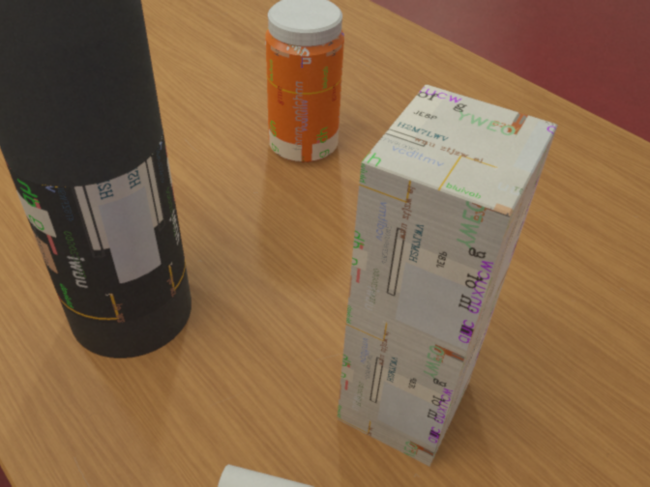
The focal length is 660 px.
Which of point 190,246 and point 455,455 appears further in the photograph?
point 190,246

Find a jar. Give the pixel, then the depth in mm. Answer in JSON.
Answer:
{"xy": [304, 78], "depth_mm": 541}

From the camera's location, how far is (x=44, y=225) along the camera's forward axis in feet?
1.208

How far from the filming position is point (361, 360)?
0.370 meters

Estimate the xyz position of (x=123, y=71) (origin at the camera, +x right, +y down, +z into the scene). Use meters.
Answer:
(-0.097, -0.083, 0.318)

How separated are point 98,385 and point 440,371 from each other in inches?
9.17

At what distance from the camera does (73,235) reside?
0.367m

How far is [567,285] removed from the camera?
515 millimetres

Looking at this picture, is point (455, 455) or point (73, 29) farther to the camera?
point (455, 455)

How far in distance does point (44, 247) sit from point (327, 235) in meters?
0.230

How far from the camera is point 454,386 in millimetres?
343

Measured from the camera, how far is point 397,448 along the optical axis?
412 millimetres

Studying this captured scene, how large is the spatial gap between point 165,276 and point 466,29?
2170mm

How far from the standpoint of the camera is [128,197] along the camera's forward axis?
0.362 m

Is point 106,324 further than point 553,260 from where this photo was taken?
No

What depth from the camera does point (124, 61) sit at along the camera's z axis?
315mm

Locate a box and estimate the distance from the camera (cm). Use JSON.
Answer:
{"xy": [432, 261], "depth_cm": 29.3}

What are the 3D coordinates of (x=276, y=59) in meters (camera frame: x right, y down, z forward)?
(-0.040, -0.150, 0.539)

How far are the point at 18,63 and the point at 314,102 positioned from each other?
0.982 feet
